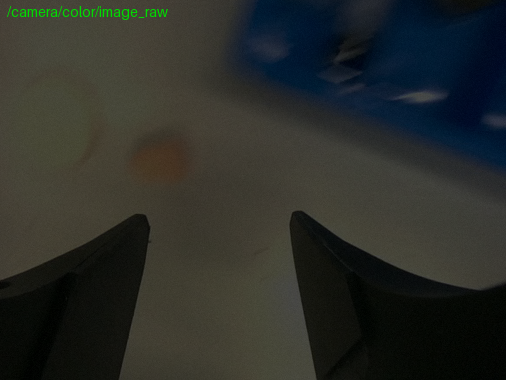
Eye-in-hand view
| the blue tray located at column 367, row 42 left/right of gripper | right |
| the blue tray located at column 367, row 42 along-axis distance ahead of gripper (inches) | 6.7 |
